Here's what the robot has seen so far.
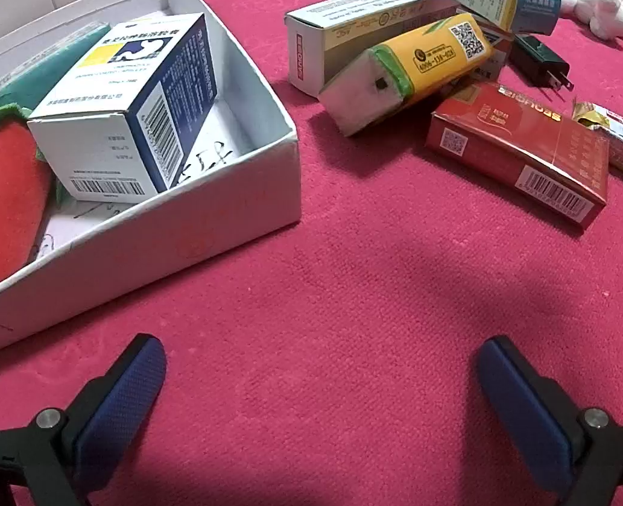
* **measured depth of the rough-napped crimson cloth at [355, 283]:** 128 millimeters.
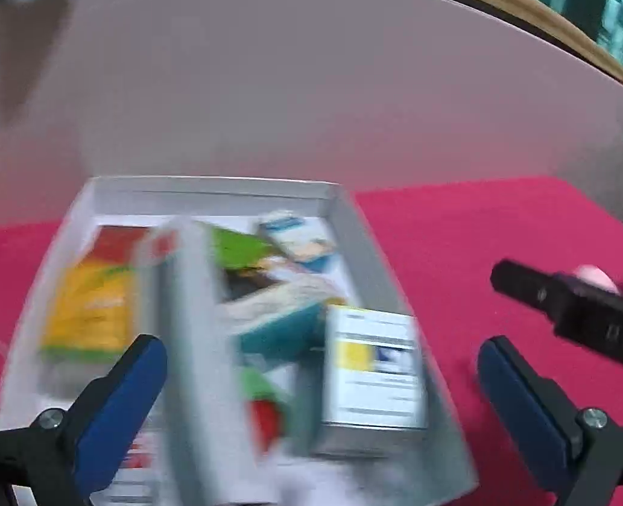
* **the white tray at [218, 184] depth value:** 349 millimeters.
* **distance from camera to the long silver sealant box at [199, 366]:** 158 millimeters.
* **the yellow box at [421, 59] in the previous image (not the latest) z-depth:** 123 millimeters.
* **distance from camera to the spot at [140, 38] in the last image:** 251 millimeters.
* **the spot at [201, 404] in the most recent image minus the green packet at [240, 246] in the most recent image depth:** -156 millimeters.
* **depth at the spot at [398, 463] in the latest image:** 200 millimeters.
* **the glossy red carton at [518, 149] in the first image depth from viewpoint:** 131 millimeters.
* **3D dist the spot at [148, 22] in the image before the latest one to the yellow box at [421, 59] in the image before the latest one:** 127 millimeters.
